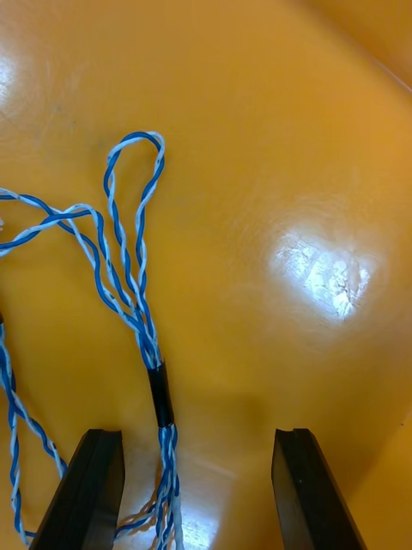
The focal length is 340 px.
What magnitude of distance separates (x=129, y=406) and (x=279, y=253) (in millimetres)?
65

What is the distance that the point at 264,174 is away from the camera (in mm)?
99

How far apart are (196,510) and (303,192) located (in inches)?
4.34

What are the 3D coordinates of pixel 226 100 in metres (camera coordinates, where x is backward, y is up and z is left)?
(-0.093, 0.048, -0.008)

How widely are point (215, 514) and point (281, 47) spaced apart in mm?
148

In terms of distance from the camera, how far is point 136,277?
9.7cm

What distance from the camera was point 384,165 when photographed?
10.5 centimetres

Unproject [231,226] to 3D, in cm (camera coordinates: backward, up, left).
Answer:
(-9.9, 1.4, -1.0)

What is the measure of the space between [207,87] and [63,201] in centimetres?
5.0

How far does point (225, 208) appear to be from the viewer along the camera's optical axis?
0.10 meters

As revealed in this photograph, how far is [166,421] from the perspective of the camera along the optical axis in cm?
10.3

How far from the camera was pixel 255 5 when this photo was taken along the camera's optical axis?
0.297ft

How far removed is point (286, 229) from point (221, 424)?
66 mm

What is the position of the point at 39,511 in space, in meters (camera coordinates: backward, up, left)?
(-0.103, -0.073, 0.049)

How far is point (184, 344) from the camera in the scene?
103 millimetres

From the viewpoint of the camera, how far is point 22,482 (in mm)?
100

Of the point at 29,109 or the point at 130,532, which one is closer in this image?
the point at 29,109

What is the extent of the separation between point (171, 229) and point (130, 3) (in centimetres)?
5.8

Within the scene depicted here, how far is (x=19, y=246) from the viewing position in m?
0.09
